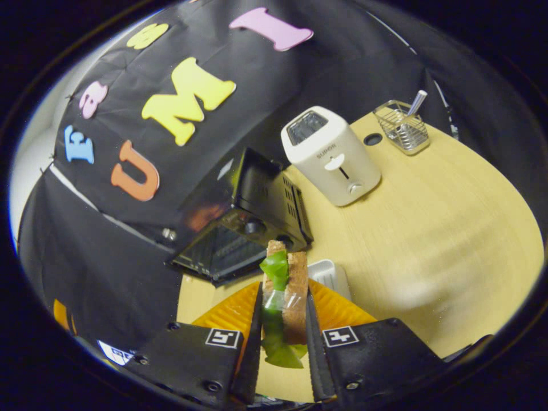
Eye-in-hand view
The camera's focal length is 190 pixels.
I'd like to know which is nearer the camera: the white toaster located at (331, 154) or the surface at (147, 148). the white toaster located at (331, 154)
Seen from the camera, which is farther off, the surface at (169, 214) or the oven located at (251, 211)? the surface at (169, 214)
Find the depth of the surface at (391, 211). 31.0 cm
Tell me whether the surface at (389, 138) is closer to the camera than the surface at (258, 84). yes
